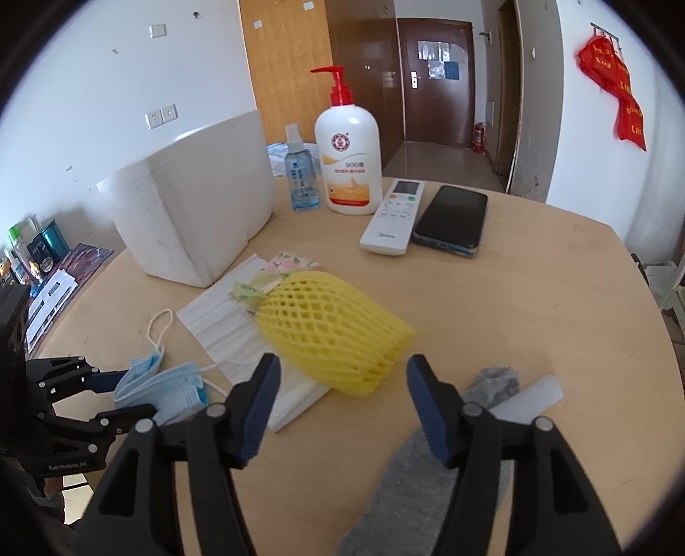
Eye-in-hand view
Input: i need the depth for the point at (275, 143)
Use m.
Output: Its depth is about 1.572 metres.
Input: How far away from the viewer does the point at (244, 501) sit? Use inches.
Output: The point at (244, 501) sits about 4.6 inches away.
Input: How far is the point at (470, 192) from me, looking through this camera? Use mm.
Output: Its depth is about 343 millimetres.
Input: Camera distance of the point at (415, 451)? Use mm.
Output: Looks like 131 millimetres.
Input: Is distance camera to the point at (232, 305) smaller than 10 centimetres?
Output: no
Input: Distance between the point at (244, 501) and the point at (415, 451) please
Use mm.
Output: About 113 millimetres, straight-line.
